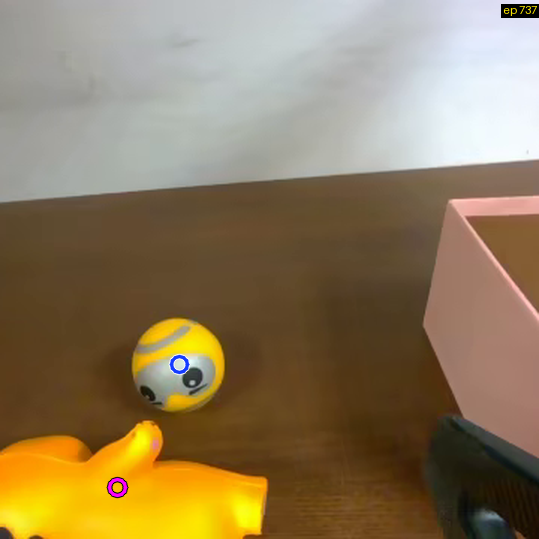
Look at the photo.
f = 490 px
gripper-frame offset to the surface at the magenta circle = left 37 mm; down 112 mm; forward 83 mm
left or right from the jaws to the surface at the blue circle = left
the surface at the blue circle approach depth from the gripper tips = 168 mm
